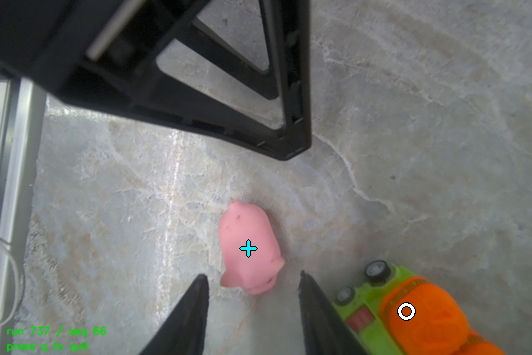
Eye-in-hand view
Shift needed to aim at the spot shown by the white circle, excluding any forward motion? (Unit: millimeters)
right 68 mm, down 7 mm
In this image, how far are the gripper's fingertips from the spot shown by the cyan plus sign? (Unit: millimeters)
approx. 17 mm
